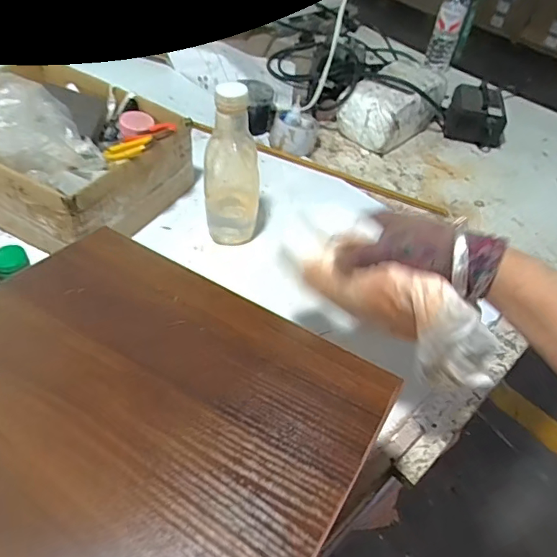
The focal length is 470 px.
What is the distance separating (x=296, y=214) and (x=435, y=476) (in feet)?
3.644

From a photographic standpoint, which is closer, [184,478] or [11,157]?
[184,478]

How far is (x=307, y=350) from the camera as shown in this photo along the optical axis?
40.5cm

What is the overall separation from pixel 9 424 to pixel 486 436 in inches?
56.38

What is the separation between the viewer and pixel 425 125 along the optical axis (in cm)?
106.9

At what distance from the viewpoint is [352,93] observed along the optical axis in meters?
0.941

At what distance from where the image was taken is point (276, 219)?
2.515 ft

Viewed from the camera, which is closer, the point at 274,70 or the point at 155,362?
the point at 155,362

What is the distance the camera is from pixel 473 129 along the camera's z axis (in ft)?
3.372

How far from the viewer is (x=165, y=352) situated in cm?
38.8

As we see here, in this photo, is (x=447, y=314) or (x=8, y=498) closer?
(x=8, y=498)

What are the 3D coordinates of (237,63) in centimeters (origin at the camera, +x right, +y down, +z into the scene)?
(-9.1, -48.3, 106.5)

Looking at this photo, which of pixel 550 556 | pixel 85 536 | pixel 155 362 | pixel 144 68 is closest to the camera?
pixel 85 536

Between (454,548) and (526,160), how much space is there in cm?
112.8

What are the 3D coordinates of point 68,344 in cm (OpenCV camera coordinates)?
(-16.8, 5.3, 38.1)

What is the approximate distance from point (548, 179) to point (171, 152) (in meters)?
0.820

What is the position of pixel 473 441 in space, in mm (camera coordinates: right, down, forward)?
(600, 502, 1450)

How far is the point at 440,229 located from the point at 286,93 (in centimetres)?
75.8

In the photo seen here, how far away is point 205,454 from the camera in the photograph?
1.052 feet

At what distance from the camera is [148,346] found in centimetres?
39.0

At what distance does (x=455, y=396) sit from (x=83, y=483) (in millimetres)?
447

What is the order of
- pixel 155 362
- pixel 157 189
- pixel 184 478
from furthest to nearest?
pixel 157 189, pixel 155 362, pixel 184 478

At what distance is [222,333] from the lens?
407 mm
